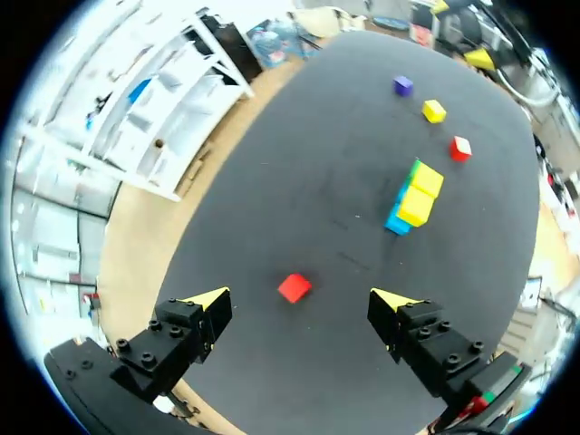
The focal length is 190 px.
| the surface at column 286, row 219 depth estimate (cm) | 30.2 |
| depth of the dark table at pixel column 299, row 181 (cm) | 30.9 |
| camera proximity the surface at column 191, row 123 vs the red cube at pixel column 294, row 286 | red cube at pixel column 294, row 286 |
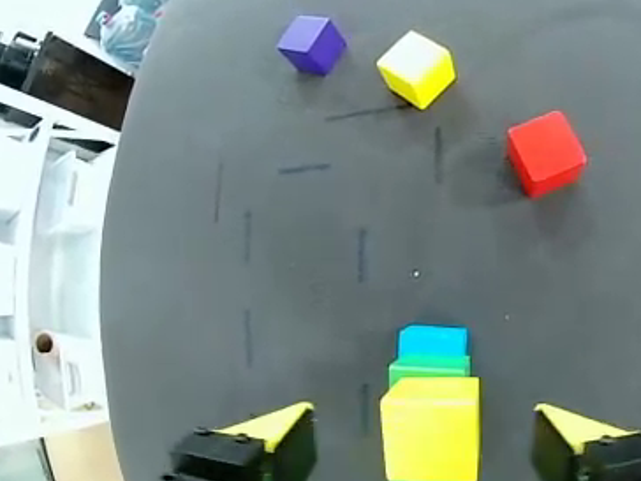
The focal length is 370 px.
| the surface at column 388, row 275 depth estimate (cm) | 20.3 |
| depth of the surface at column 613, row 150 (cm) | 15.3 |
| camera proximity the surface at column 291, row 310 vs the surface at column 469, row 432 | surface at column 469, row 432 |
